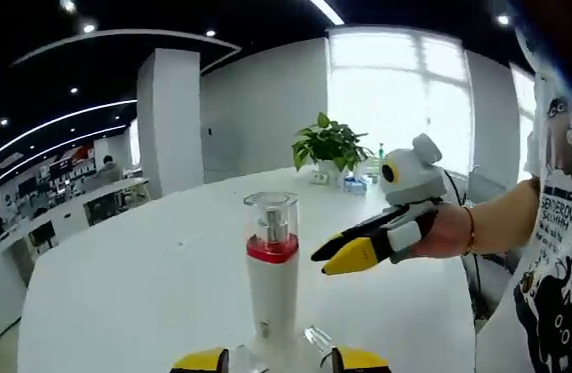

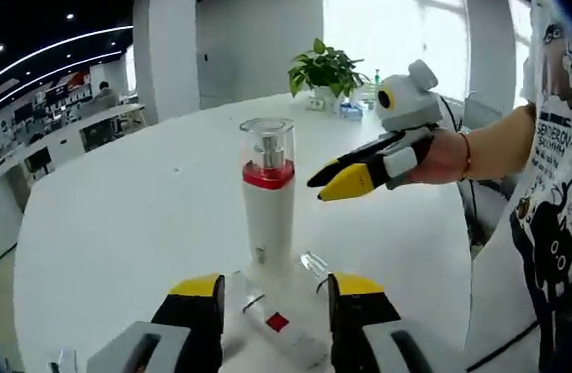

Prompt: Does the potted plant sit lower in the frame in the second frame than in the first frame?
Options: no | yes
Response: no

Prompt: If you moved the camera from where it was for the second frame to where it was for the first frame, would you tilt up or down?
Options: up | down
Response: up

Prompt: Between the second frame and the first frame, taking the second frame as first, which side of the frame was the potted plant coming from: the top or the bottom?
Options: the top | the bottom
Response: the top

